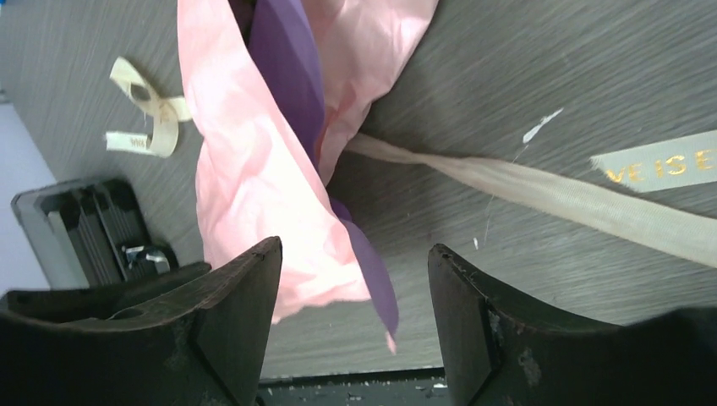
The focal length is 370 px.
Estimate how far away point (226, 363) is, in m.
0.088
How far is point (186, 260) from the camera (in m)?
0.516
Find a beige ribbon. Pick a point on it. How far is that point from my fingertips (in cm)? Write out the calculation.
Where the fingertips would meet: pixel (353, 245), depth ≈ 14.9 cm
Beige ribbon: pixel (675, 232), depth ≈ 19.0 cm
Forward = object depth − fingertip depth = 19.0 − 14.9 = 4.1 cm
Right of the fingertips ≈ 16.8 cm
Down from the fingertips ≈ -0.2 cm
Total distance = √(forward² + right² + down²) = √(4.1² + 16.8² + (-0.2)²) = 17.3 cm
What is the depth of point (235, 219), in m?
0.235
